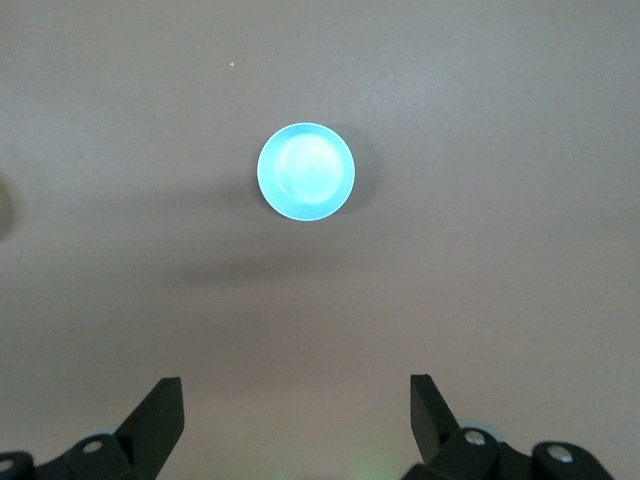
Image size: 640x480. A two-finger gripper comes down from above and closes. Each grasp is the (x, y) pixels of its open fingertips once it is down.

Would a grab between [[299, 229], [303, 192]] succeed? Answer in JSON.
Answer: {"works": true}

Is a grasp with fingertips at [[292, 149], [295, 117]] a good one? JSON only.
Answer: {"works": true}

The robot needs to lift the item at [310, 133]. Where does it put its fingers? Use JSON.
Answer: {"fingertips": [[251, 168], [286, 171]]}

